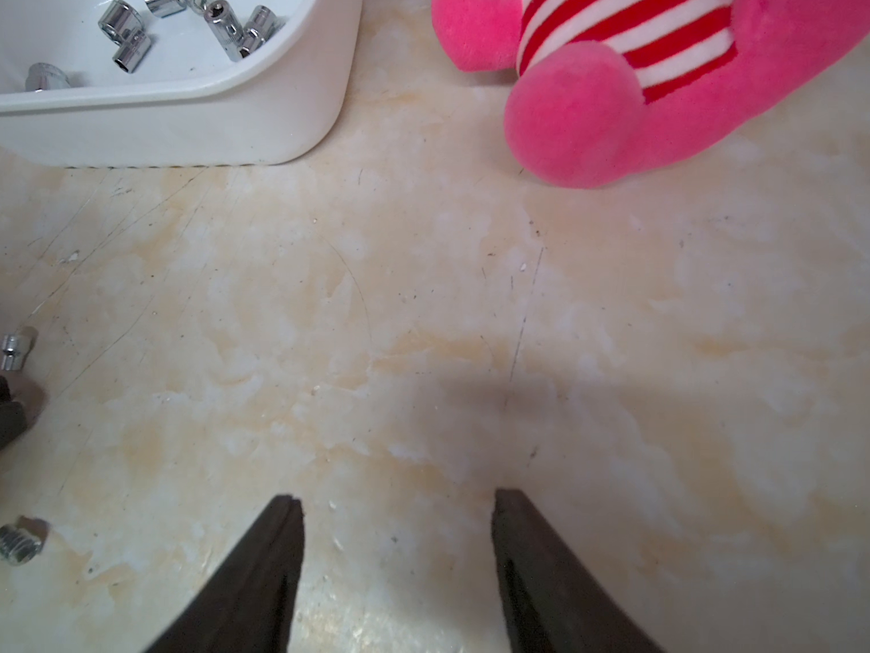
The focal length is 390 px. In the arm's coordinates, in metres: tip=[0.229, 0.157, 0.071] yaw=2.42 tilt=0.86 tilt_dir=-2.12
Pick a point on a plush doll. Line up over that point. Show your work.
Plush doll: at (650, 54)
Where the gripper would land: (425, 502)
Gap right in the image: about 0.088 m
Gap up in the image: about 0.133 m
Image right, in the arm's axes = (cos(yaw), sin(yaw)) = (cos(2.42), sin(2.42)) = (-0.751, 0.661)
Image up, in the arm's axes = (-sin(yaw), cos(yaw)) = (-0.661, -0.751)
Move = gap right * image right + gap up * image up = 0.088 * (-0.751, 0.661) + 0.133 * (-0.661, -0.751) = (-0.154, -0.042) m
Target = tip + move = (0.229, 0.157) + (-0.154, -0.042) = (0.075, 0.115) m
Length of the move = sqrt((-0.154)^2 + (-0.042)^2) = 0.160 m
Lined up to begin with (within 0.02 m)? 0.160 >= 0.02, so no
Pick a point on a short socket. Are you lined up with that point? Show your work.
Short socket: at (119, 23)
Where the gripper would land: (425, 502)
Gap right in the image: about -0.197 m
Gap up in the image: about 0.271 m
Image right, in the arm's axes = (cos(yaw), sin(yaw)) = (cos(2.42), sin(2.42)) = (-0.751, 0.661)
Image up, in the arm's axes = (-sin(yaw), cos(yaw)) = (-0.661, -0.751)
Move = gap right * image right + gap up * image up = -0.197 * (-0.751, 0.661) + 0.271 * (-0.661, -0.751) = (-0.031, -0.334) m
Target = tip + move = (0.229, 0.157) + (-0.031, -0.334) = (0.198, -0.177) m
Length of the move = sqrt((-0.031)^2 + (-0.334)^2) = 0.335 m
Lined up (within 0.02 m)? 0.335 >= 0.02, so no
